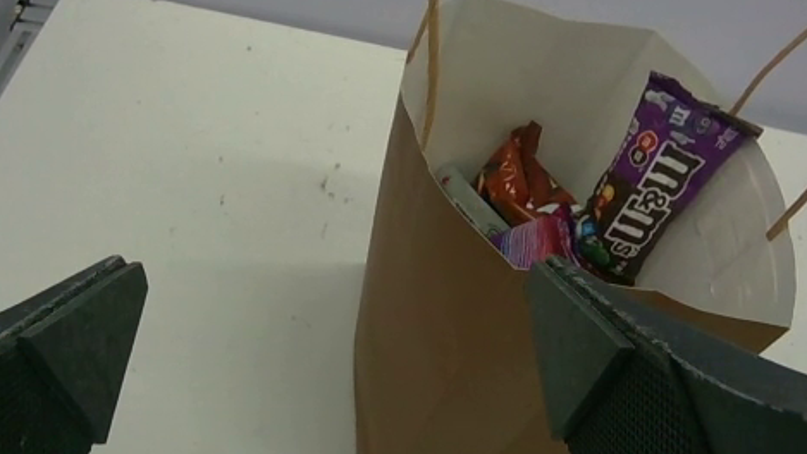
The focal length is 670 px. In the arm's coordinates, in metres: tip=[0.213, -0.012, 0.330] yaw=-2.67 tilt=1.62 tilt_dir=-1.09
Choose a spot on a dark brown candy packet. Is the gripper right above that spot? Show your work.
Dark brown candy packet: pixel (656, 188)
Where the gripper would land: below the picture
Offset right in the picture ~ 0.182 m
Offset up in the picture ~ 0.155 m
Picture right, in the arm's axes = (cos(yaw), sin(yaw)) = (cos(-2.67), sin(-2.67)) = (-0.891, -0.454)
Picture up, in the arm's axes = (-sin(yaw), cos(yaw)) = (0.454, -0.891)
Move = offset right * picture right + offset up * picture up = 0.182 * (-0.891, -0.454) + 0.155 * (0.454, -0.891) = (-0.092, -0.221) m
Goal = tip + move = (0.213, -0.012) + (-0.092, -0.221) = (0.121, -0.233) m
Distance to move = sqrt((-0.092)**2 + (-0.221)**2) = 0.239 m
Lined up (within 0.02 m)? 0.239 >= 0.02, so no
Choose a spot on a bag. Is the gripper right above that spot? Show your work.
Bag: pixel (465, 368)
Where the gripper would land: below the picture
Offset right in the picture ~ 0.077 m
Offset up in the picture ~ 0.057 m
Picture right, in the arm's axes = (cos(yaw), sin(yaw)) = (cos(-2.67), sin(-2.67)) = (-0.891, -0.454)
Picture up, in the arm's axes = (-sin(yaw), cos(yaw)) = (0.454, -0.891)
Move = offset right * picture right + offset up * picture up = 0.077 * (-0.891, -0.454) + 0.057 * (0.454, -0.891) = (-0.043, -0.086) m
Goal = tip + move = (0.213, -0.012) + (-0.043, -0.086) = (0.170, -0.098) m
Distance to move = sqrt((-0.043)**2 + (-0.086)**2) = 0.096 m
Lined up (within 0.02 m)? 0.096 >= 0.02, so no
